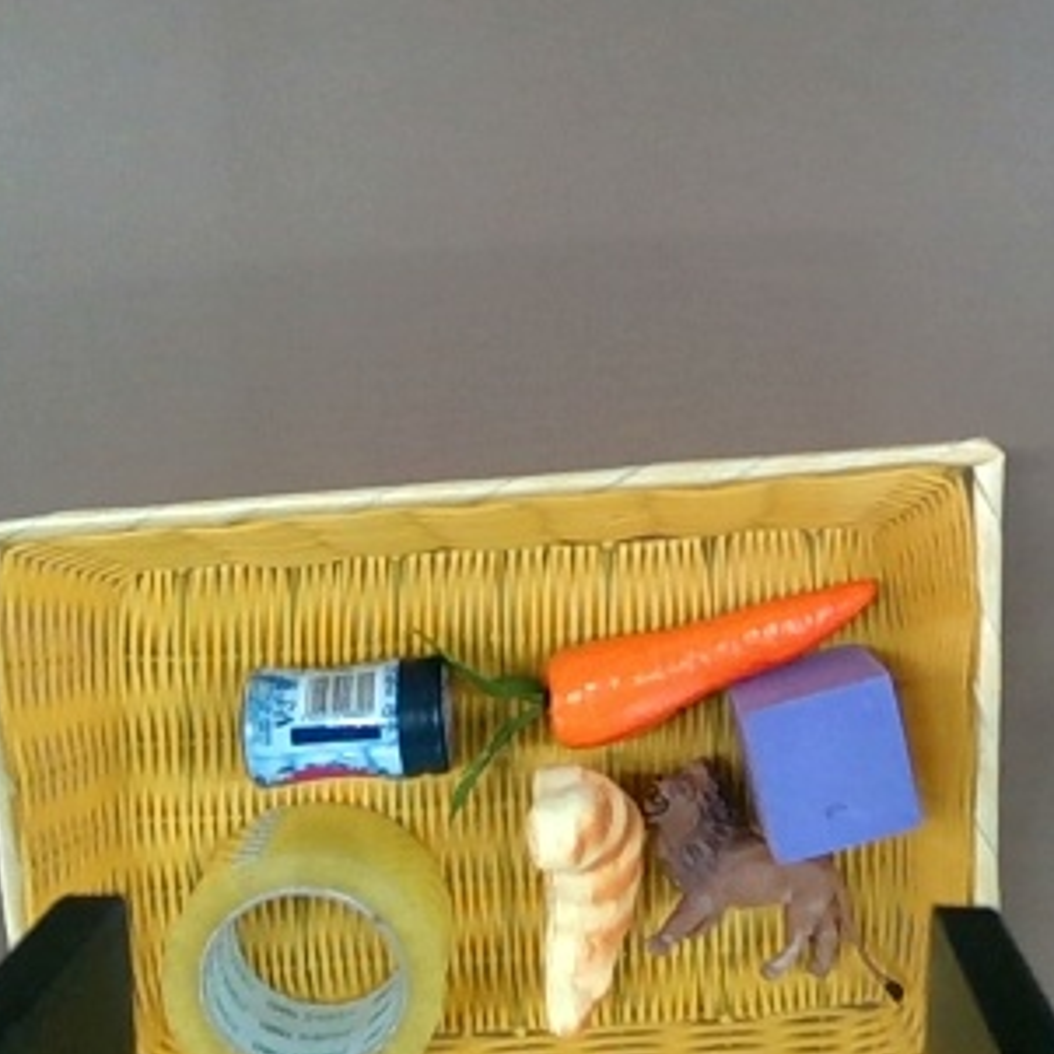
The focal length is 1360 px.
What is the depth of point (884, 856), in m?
0.563
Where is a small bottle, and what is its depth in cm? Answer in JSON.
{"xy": [355, 719], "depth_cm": 52.3}
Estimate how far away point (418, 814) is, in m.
0.577
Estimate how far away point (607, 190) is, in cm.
54.7
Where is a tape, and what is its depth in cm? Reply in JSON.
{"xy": [292, 1052], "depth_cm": 55.0}
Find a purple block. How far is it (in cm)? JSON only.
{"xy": [821, 726], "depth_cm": 51.3}
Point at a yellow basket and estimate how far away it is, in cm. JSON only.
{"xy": [113, 628], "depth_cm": 55.7}
